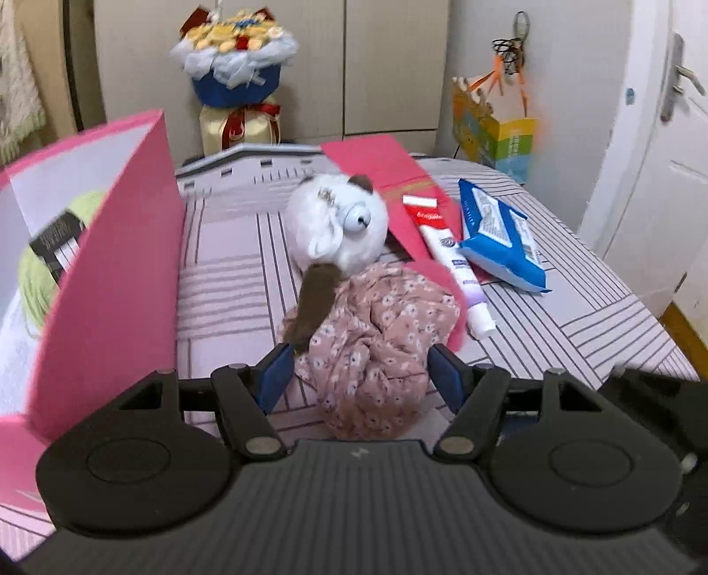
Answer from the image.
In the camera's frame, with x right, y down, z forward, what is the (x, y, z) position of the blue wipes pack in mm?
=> [108, -25, 232]
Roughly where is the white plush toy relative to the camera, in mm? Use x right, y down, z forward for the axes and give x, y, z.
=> [-12, -27, 191]
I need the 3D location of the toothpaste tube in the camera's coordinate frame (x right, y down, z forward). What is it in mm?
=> [66, -8, 225]
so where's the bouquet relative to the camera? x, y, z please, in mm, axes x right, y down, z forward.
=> [-232, -418, 495]
